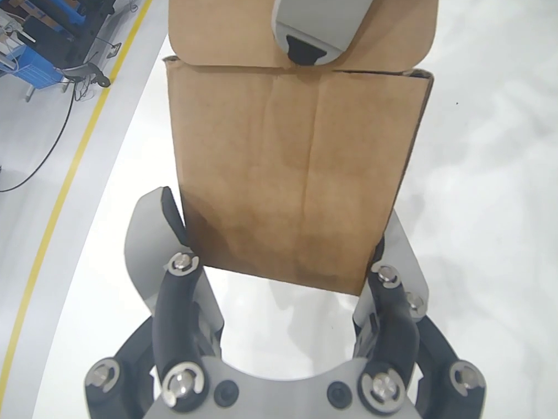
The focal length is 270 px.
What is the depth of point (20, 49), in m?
2.04
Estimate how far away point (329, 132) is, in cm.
8.8
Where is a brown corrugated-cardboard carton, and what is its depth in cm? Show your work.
Position in the image: (292, 161)
Edges: (172, 132), (414, 139)
Size in pixels = √((414 − 172)² + (139 − 132)²) = 242 px
Real size ≈ 8.6 cm
Distance from the camera = focal length × real size / size in pixels = 270 × 8.6 / 242 = 9.6 cm
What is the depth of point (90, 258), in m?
0.29
